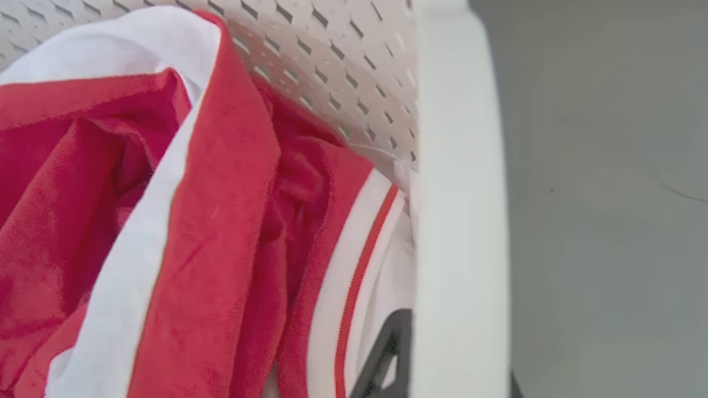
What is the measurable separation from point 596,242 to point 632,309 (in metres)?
0.031

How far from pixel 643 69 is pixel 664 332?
4.52 inches

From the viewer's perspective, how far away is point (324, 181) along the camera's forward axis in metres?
0.175

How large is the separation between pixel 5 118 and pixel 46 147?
1.4 centimetres

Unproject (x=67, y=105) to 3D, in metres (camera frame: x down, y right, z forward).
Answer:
(-0.030, -0.093, 0.178)

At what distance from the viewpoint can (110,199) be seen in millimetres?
191

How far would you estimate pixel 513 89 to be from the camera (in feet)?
0.738

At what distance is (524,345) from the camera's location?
19.8 cm

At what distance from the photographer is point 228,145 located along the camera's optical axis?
0.509 feet

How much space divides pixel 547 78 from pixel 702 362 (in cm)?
13.7

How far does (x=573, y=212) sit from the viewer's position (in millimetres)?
206

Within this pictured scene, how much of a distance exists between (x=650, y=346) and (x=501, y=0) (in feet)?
0.556

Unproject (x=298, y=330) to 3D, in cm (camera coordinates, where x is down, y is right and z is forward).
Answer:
(4.2, -1.7, 16.1)

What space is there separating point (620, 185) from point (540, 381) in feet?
0.297

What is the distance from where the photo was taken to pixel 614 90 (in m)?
0.212

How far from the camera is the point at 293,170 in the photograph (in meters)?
0.178

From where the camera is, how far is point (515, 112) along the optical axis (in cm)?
22.2

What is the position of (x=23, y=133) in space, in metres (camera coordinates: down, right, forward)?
(-0.022, -0.111, 0.186)
